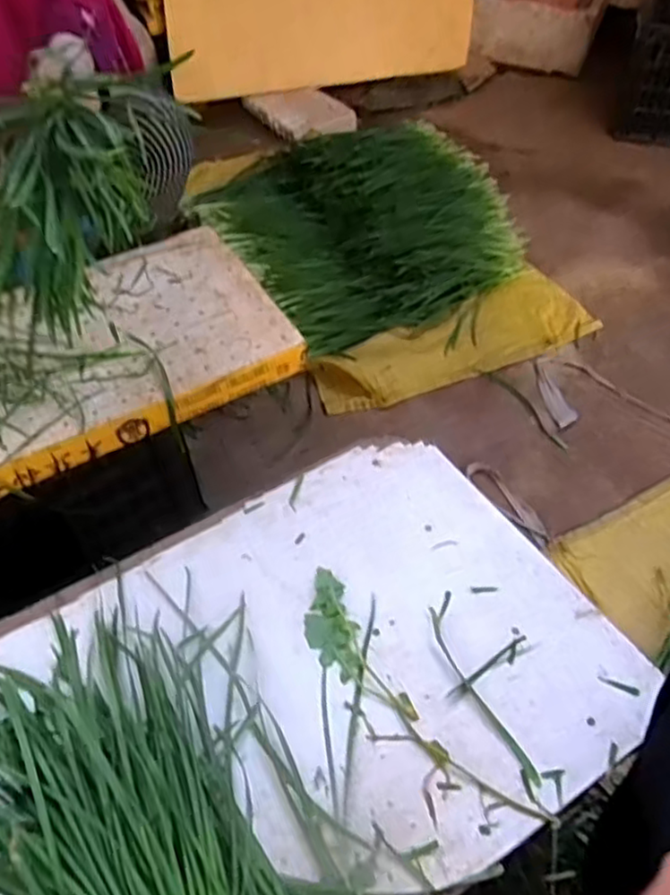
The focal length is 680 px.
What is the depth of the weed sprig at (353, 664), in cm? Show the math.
Edge pixels: (306, 612), (553, 817)
Real span ~ 26.9 cm
Span in the image = sqrt((553 - 306)**2 + (817 - 612)**2) = 321 px
Depth = focal length * real span / span in the image = 680 * 26.9 / 321 = 57.0 cm
